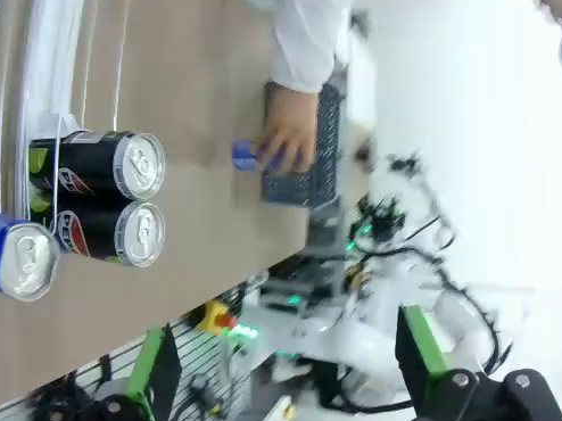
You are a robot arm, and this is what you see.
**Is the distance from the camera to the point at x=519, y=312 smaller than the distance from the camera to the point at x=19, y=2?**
no

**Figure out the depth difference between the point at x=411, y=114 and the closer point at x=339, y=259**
Estimated 48 inches.

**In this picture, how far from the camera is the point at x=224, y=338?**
Its depth is about 44 inches.

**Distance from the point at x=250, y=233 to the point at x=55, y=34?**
My estimate is 24 inches.

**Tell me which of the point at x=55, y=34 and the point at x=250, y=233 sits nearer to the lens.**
The point at x=55, y=34 is closest.

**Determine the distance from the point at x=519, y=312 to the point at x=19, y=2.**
Around 178 inches, point to point.

